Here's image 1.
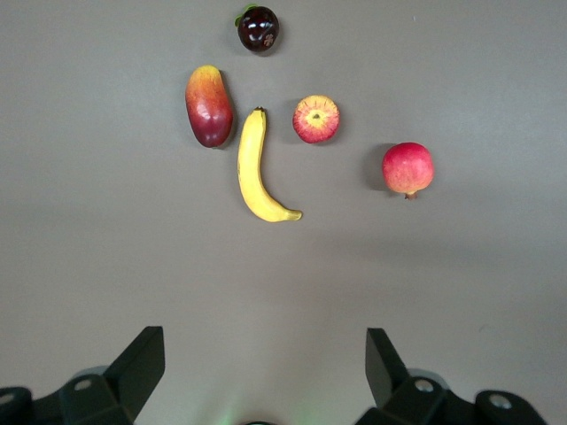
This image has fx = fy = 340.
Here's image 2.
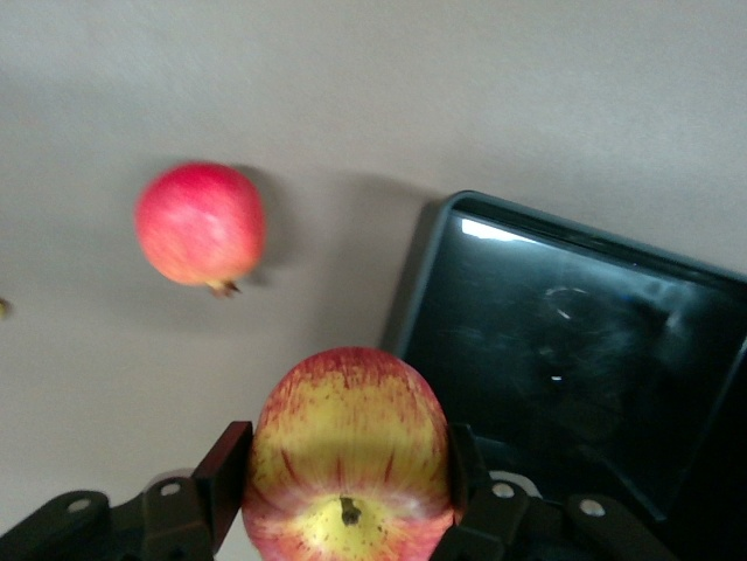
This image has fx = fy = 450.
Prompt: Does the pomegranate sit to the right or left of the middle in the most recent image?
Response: left

